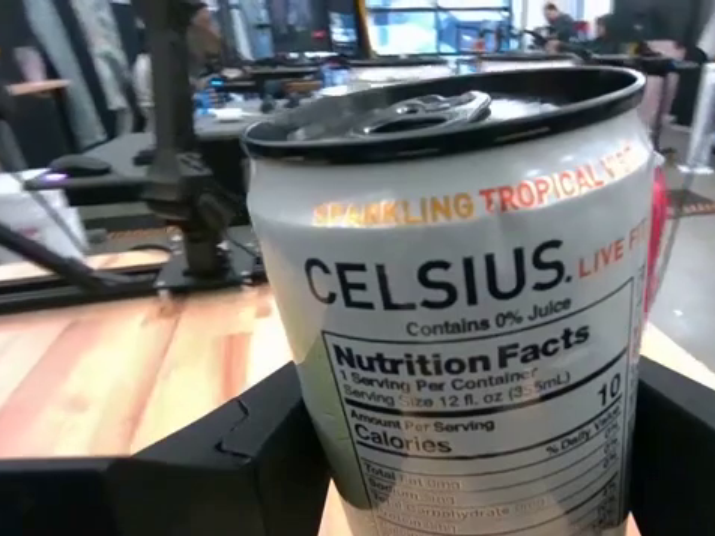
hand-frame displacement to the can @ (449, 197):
left by 1cm, up by 4cm, back by 4cm
